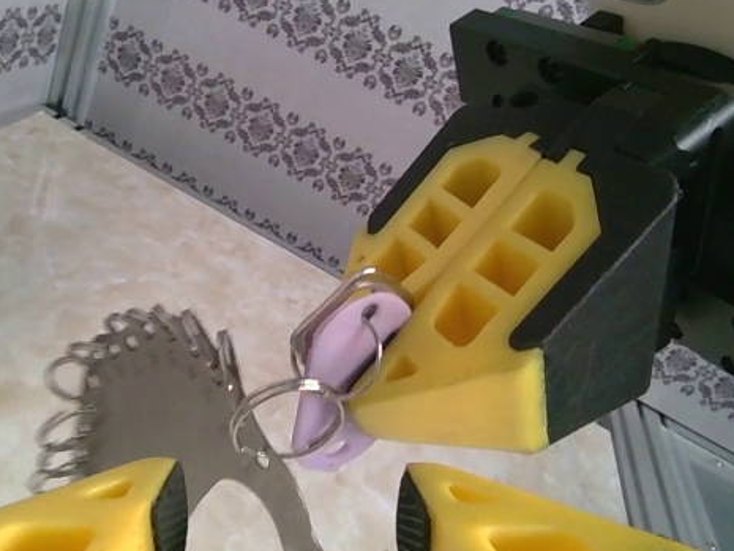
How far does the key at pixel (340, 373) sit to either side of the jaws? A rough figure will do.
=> Right 1 centimeter.
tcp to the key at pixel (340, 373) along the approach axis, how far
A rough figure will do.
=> 3 centimeters.
